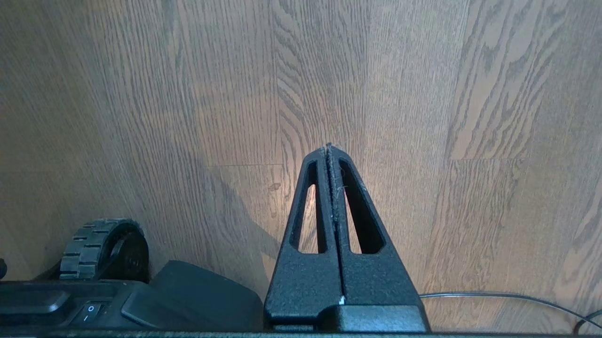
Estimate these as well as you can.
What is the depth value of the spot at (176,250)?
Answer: 55.2 centimetres.
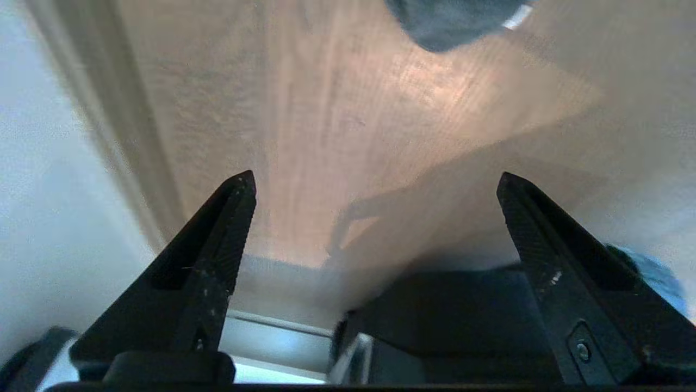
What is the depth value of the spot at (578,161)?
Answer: 35.9 centimetres.
